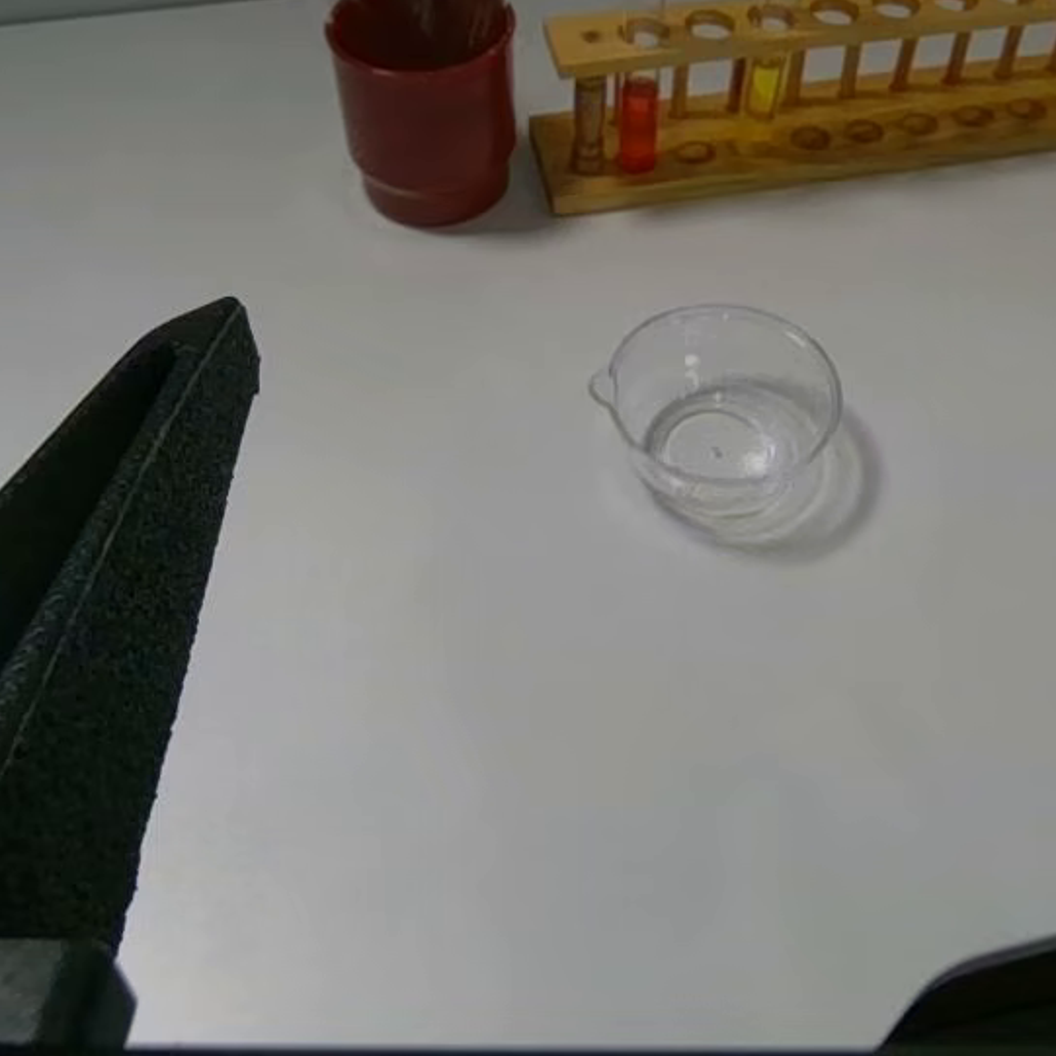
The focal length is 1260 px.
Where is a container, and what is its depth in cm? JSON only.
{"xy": [727, 414], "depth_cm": 51.1}
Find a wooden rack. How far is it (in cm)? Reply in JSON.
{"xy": [967, 63], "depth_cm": 64.9}
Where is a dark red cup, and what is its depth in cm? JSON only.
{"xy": [422, 96], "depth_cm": 52.1}
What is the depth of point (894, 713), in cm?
42.7
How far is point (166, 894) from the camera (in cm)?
38.1
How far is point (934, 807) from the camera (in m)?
0.405
